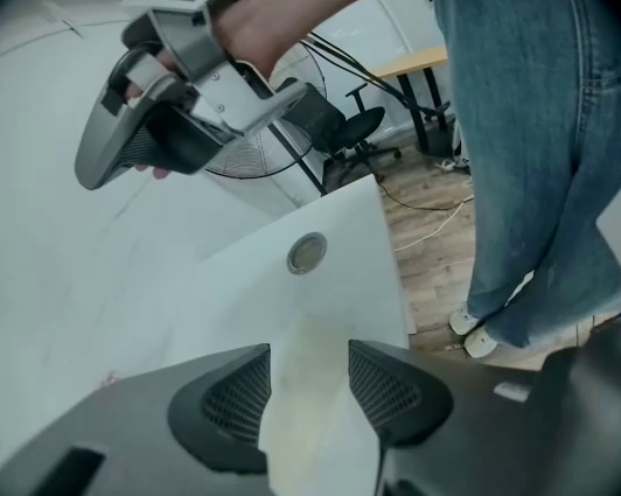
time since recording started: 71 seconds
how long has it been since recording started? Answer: 71 seconds
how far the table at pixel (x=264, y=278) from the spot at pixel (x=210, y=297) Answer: A straight line from the table at pixel (x=264, y=278) to the spot at pixel (x=210, y=297) would be 17.9cm long.
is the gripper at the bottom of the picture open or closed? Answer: open, jaws apart
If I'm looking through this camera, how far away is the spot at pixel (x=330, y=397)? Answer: Looking through the camera, the spot at pixel (x=330, y=397) is about 11.6cm away.
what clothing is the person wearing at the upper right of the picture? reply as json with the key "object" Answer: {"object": "blue jeans"}
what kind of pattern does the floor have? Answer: it has a wood-grain plank pattern.
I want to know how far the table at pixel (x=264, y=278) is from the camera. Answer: In camera coordinates, the table at pixel (x=264, y=278) has a depth of 27.1cm.
